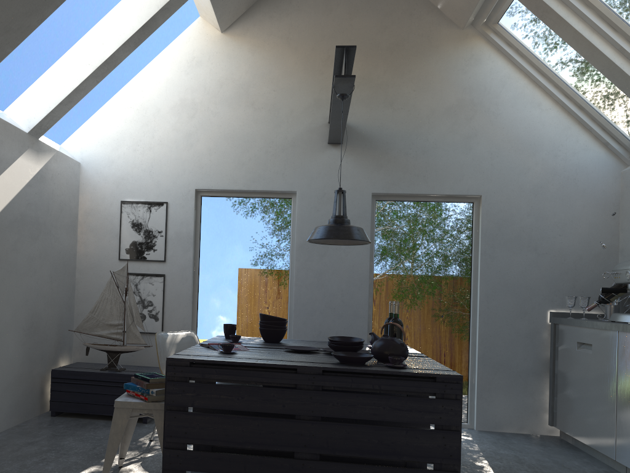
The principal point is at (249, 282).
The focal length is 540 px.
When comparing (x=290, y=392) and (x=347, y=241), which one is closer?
(x=290, y=392)

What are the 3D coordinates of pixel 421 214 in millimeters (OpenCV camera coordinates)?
(1622, -632, 5019)

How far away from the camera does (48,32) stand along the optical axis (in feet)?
39.3

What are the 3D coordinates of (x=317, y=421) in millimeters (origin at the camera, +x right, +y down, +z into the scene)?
(340, 702, 2720)

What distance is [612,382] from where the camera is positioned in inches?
150

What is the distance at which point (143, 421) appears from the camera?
180 inches

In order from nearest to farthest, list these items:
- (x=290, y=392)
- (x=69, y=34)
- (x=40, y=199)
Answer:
(x=290, y=392) < (x=40, y=199) < (x=69, y=34)

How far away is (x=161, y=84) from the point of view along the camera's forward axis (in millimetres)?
5267

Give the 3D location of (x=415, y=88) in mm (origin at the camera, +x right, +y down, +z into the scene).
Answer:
(1564, -1788, 4978)

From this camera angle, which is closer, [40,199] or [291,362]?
[291,362]

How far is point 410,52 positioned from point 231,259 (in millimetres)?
2560

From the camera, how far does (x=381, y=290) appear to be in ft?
16.6

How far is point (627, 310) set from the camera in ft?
14.1

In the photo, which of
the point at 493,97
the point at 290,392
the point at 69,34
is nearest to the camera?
the point at 290,392

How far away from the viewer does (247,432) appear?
2.77 meters

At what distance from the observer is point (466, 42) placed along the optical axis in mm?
4933

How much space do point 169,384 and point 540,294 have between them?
12.0 ft

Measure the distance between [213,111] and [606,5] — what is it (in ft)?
10.5

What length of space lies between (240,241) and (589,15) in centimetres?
325

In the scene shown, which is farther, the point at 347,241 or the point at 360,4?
the point at 360,4

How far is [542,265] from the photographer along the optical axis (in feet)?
15.8

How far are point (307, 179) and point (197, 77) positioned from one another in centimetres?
146

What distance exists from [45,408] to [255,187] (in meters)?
2.80
